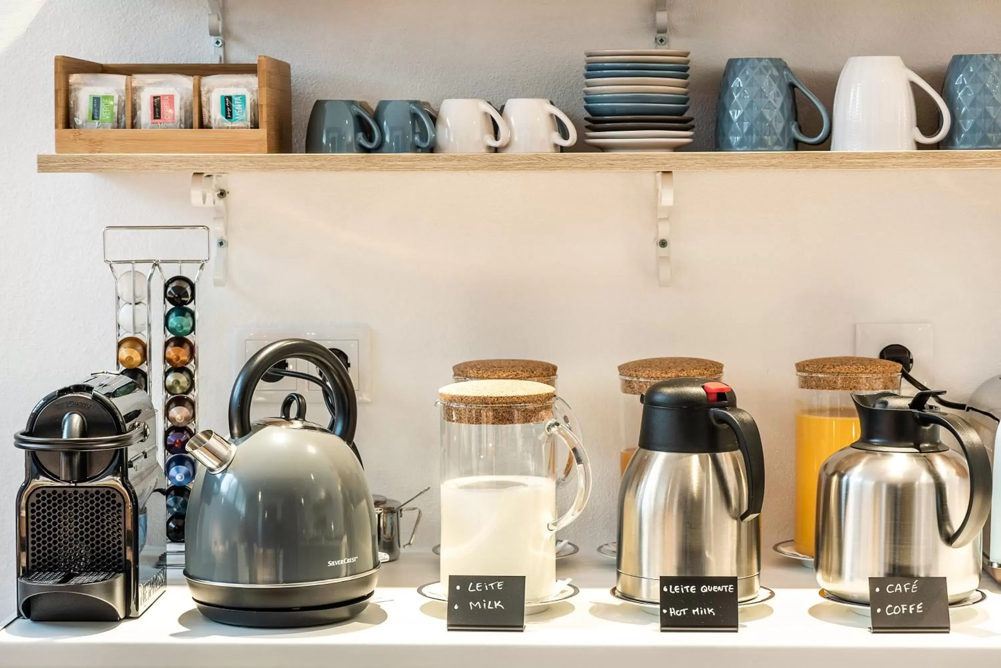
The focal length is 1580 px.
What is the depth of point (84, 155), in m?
1.564
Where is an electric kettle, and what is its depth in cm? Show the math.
Pixel: (282, 507)
Endpoints: (272, 625), (294, 339)
Span in pixels = √((294 - 272)² + (625 - 339)²) = 287 px
Physical span ≈ 26.0 cm
Distance = focal length · physical span / span in pixels = 1580 · 26.0 / 287 = 143.1 cm
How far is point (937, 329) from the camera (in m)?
1.726
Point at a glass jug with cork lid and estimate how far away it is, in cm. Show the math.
Pixel: (505, 482)
Endpoints: (501, 380), (527, 600)
Span in pixels = √((527 - 501)² + (600 - 380)²) = 222 px
Physical span ≈ 20.7 cm
Distance = focal length · physical span / span in pixels = 1580 · 20.7 / 222 = 147.3 cm
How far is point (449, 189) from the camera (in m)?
1.725
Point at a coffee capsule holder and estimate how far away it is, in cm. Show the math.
Pixel: (161, 367)
Endpoints: (152, 225), (182, 565)
Span in pixels = √((182 - 152)² + (565 - 225)²) = 341 px
Physical span ≈ 36.8 cm
Distance = focal length · physical span / span in pixels = 1580 · 36.8 / 341 = 170.5 cm
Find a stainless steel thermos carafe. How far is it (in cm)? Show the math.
Pixel: (692, 491)
Endpoints: (658, 599), (704, 379)
Span in pixels = √((704 - 658)² + (599 - 379)²) = 225 px
Physical span ≈ 20.7 cm
Distance = focal length · physical span / span in pixels = 1580 · 20.7 / 225 = 145.4 cm
